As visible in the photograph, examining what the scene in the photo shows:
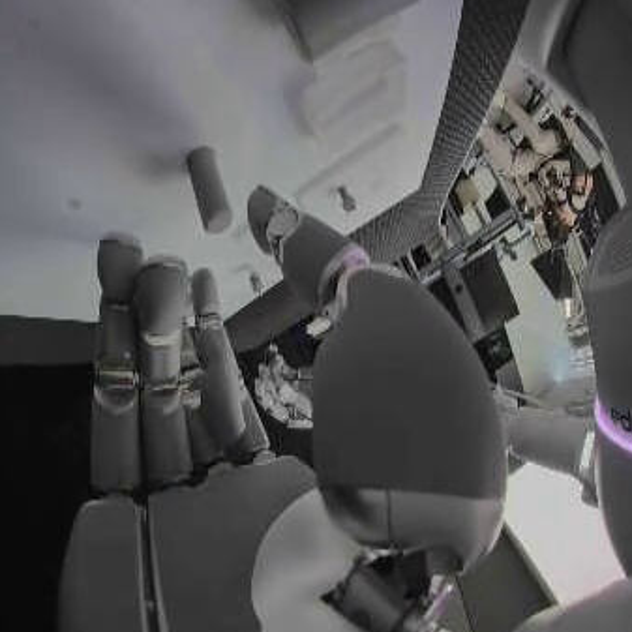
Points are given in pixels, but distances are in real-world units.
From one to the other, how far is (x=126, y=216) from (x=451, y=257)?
1.31m

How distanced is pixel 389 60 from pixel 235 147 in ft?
0.37

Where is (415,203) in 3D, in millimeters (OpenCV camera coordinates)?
(171, -150, 398)

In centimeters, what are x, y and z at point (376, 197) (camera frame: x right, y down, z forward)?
(7.8, -11.7, 30.1)

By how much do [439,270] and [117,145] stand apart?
4.423ft

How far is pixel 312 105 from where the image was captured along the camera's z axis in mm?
143

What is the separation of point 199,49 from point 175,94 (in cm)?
2.3

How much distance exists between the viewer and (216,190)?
0.384 ft

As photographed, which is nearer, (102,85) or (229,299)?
(102,85)

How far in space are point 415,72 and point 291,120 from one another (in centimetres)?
10.2

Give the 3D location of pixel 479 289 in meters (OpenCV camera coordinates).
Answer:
(0.838, -0.104, 1.160)

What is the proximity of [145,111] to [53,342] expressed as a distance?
244mm

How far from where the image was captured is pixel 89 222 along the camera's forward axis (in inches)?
4.45

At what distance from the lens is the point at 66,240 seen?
10.9cm

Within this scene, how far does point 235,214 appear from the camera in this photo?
0.643 ft

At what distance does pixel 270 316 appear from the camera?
1.816ft

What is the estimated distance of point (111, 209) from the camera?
0.12 metres

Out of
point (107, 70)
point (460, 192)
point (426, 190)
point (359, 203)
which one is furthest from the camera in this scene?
point (460, 192)

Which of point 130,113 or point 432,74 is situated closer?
point 130,113

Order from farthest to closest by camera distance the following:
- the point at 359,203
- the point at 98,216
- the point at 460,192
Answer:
the point at 460,192 > the point at 359,203 > the point at 98,216

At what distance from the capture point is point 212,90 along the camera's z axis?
102 mm

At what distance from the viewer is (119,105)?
7.8cm

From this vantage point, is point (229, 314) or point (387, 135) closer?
point (387, 135)
